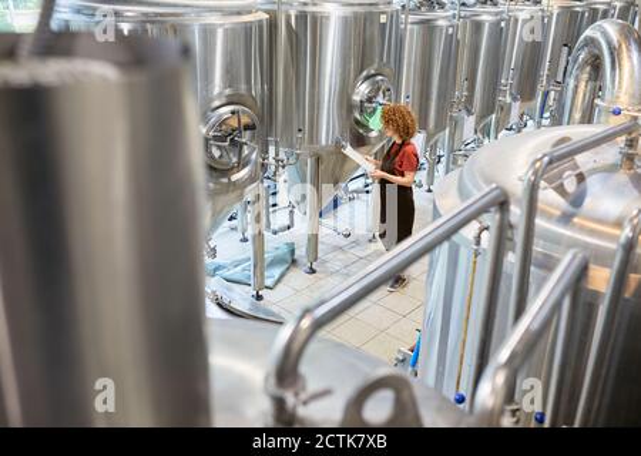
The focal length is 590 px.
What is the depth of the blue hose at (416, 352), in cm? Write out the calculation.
Edge pixels: (419, 329), (412, 370)
Physical size: about 16.2 cm
Size in the image = sqrt((419 - 412)^2 + (370 - 329)^2) = 42 px
Distance = focal length * physical size / size in the image = 590 * 16.2 / 42 = 227.6 cm
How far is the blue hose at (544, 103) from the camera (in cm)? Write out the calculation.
Edge pixels: (547, 89), (539, 117)
Physical size: about 28.3 cm
Size in the image = sqrt((547 - 539)^2 + (117 - 89)^2) = 29 px
Distance = focal length * physical size / size in the image = 590 * 28.3 / 29 = 575.8 cm
